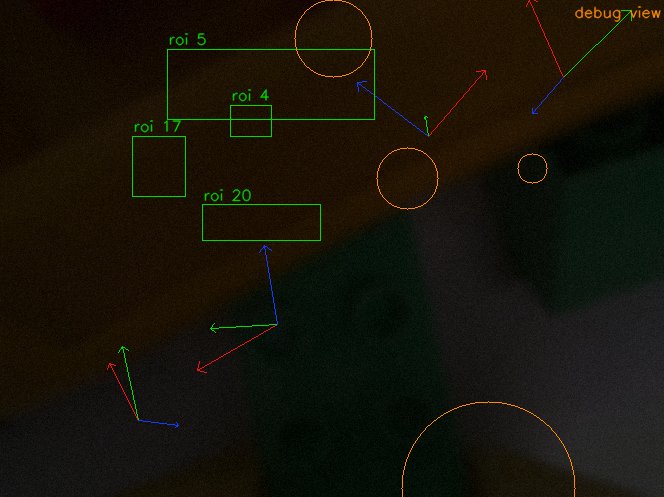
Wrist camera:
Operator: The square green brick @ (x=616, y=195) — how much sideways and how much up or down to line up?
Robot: Right by 1.4 inches and up by 2.1 inches.
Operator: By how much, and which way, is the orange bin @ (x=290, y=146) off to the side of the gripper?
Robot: Left by 0.4 inches.
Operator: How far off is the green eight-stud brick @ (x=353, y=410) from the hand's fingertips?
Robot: 0.9 inches.
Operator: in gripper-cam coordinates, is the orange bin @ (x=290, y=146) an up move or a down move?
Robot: Up.
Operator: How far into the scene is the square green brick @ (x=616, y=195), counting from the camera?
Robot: 2.8 inches.
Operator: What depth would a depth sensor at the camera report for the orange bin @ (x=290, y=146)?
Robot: 2.3 inches.
